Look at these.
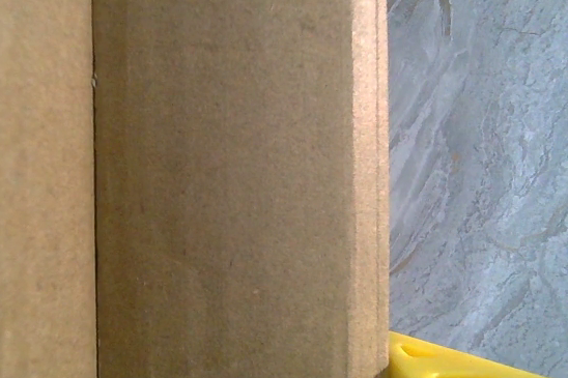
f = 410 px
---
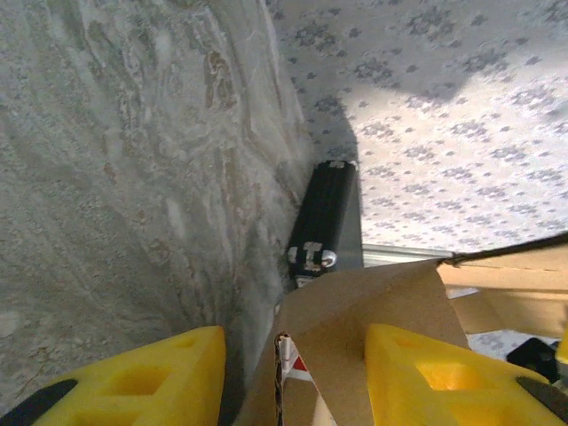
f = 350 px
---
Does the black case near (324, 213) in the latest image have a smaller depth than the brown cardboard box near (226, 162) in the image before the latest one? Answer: no
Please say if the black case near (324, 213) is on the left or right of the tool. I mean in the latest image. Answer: right
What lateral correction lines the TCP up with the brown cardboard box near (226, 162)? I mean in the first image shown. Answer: 4 millimeters to the left
